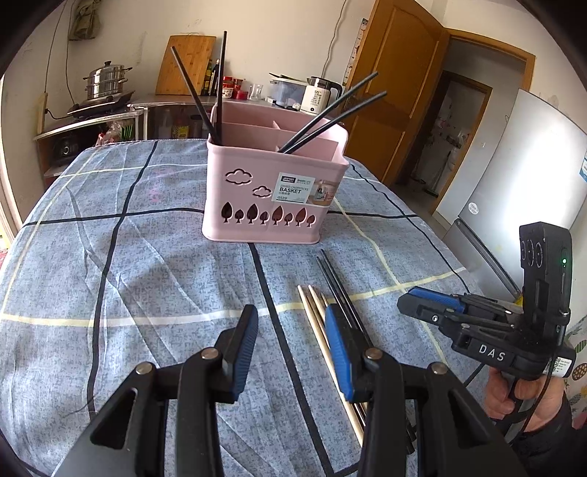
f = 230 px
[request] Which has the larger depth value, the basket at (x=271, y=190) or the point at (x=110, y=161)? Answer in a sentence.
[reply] Comparing the point at (x=110, y=161) and the basket at (x=271, y=190), the more distant object is the point at (x=110, y=161).
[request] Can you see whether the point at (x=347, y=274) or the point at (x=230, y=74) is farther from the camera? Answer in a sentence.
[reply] Measured from the camera, the farther of the point at (x=347, y=274) and the point at (x=230, y=74) is the point at (x=230, y=74).
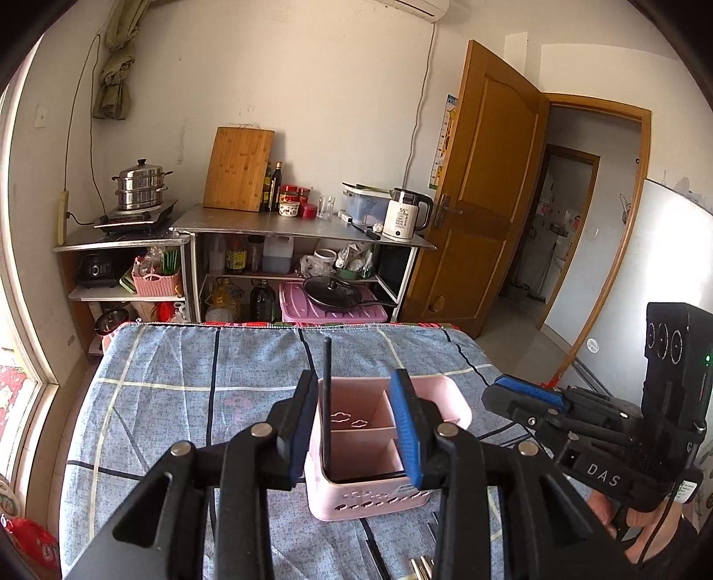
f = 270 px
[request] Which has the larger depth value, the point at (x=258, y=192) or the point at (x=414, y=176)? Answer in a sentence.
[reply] Comparing the point at (x=414, y=176) and the point at (x=258, y=192), the more distant object is the point at (x=414, y=176).
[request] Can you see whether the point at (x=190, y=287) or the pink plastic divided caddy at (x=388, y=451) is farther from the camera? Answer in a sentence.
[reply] Measured from the camera, the farther of the point at (x=190, y=287) and the pink plastic divided caddy at (x=388, y=451) is the point at (x=190, y=287).
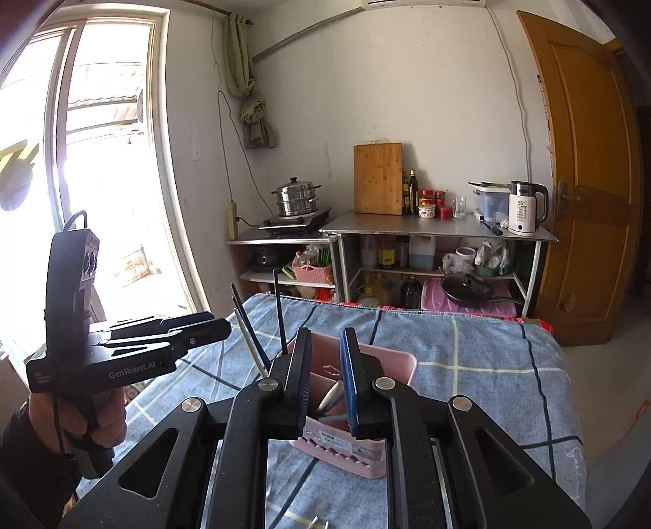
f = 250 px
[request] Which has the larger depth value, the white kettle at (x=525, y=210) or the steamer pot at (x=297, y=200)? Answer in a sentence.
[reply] Comparing the steamer pot at (x=297, y=200) and the white kettle at (x=525, y=210), the more distant object is the steamer pot.
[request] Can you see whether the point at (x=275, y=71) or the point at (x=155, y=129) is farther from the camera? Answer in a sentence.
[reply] Measured from the camera, the farther of the point at (x=275, y=71) and the point at (x=155, y=129) is the point at (x=275, y=71).
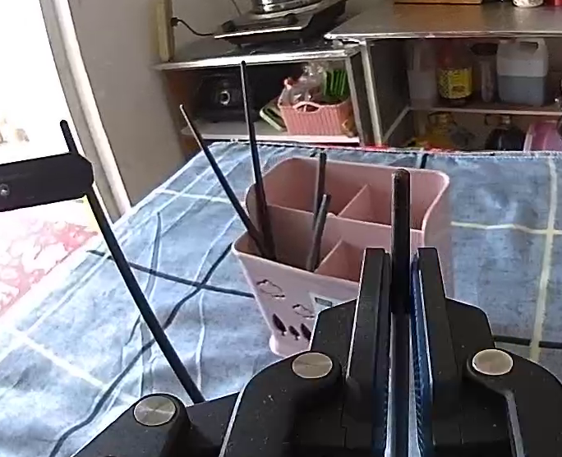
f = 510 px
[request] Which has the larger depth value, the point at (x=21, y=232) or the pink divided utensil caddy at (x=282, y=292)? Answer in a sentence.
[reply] Comparing the pink divided utensil caddy at (x=282, y=292) and the point at (x=21, y=232), the more distant object is the point at (x=21, y=232).
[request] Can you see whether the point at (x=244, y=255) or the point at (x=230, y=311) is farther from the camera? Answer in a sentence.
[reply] Measured from the camera, the farther of the point at (x=244, y=255) and the point at (x=230, y=311) is the point at (x=230, y=311).
